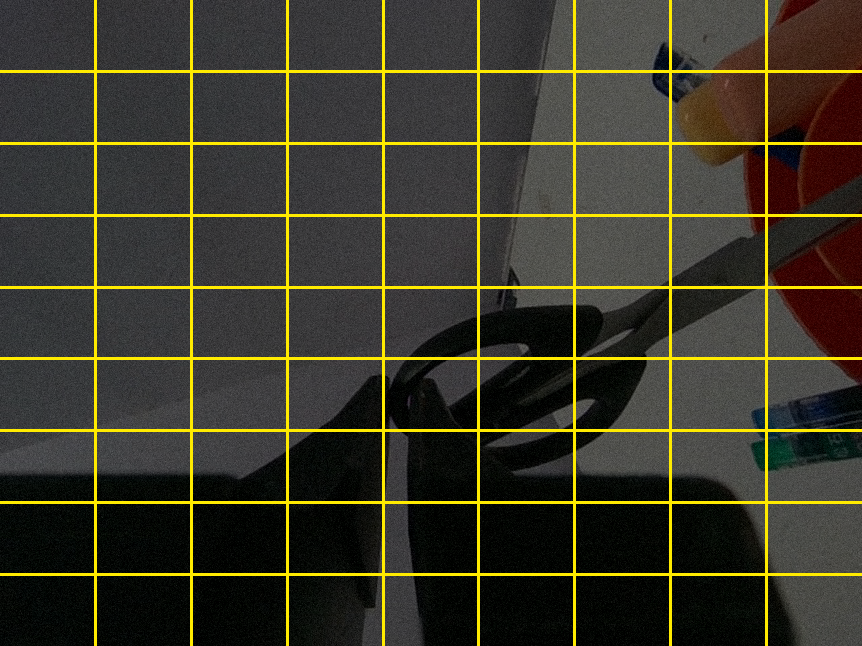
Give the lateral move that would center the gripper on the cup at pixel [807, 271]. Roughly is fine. right: 130 mm
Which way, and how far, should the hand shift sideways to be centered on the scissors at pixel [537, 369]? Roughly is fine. right: 37 mm
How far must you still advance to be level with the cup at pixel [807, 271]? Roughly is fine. 41 mm
